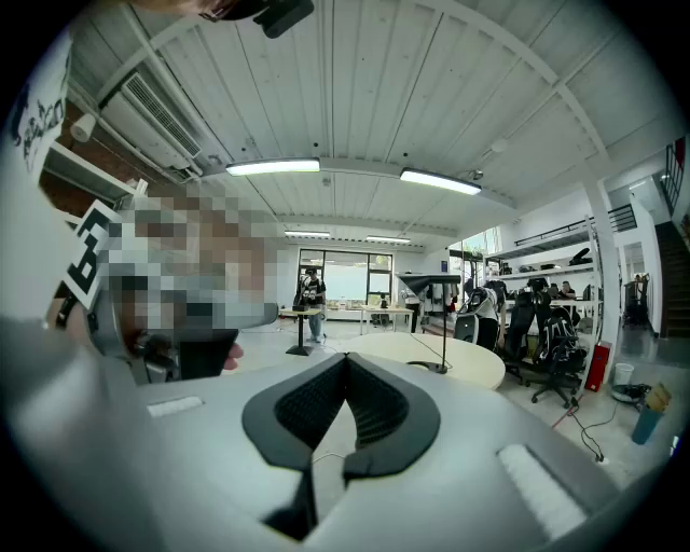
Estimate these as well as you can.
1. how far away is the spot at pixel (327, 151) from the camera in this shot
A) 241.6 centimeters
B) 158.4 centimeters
B
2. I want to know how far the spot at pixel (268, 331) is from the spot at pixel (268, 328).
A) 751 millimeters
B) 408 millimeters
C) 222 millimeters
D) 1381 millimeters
C
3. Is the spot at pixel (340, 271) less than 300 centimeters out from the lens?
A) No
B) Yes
A
